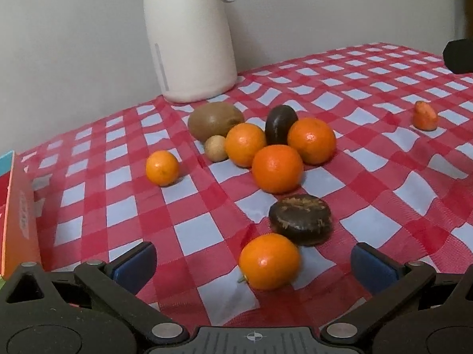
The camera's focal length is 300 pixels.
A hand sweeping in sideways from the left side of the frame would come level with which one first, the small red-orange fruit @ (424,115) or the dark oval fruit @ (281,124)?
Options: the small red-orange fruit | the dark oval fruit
the dark oval fruit
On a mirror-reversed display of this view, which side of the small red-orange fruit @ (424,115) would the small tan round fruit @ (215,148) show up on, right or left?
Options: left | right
right
